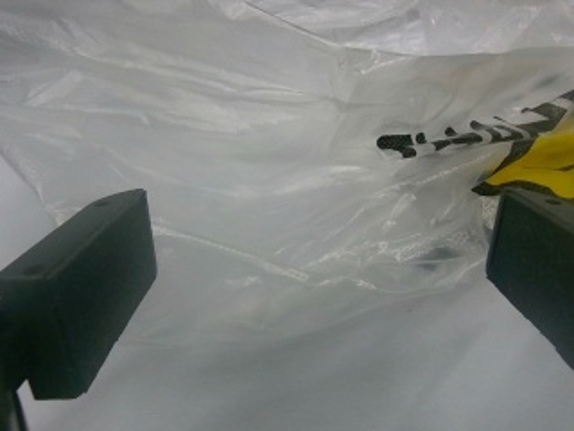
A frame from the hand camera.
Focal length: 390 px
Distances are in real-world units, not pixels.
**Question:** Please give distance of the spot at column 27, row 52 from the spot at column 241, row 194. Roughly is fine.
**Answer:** ~3 inches

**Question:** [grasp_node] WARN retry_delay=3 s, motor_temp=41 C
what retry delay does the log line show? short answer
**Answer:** 3 s

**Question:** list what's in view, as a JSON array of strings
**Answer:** ["clear plastic bag or film", "black and yellow printing", "two dark gripper fingers", "pale surface"]

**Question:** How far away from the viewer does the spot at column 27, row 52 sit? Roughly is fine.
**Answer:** ~5 inches

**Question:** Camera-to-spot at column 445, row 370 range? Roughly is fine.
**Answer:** ~4 inches

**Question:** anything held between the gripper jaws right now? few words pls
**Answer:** nothing clearly gripped

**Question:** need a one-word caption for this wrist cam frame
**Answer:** Plastic

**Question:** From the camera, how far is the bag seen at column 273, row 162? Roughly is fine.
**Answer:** ~5 inches

